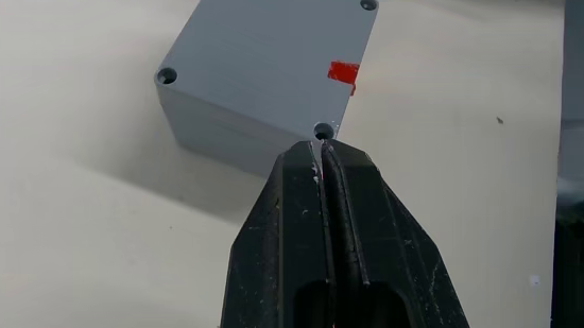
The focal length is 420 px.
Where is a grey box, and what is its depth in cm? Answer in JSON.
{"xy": [247, 89], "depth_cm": 15.2}
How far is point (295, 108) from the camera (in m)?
0.150
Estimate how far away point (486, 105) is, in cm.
22.8
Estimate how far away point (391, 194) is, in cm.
7.2
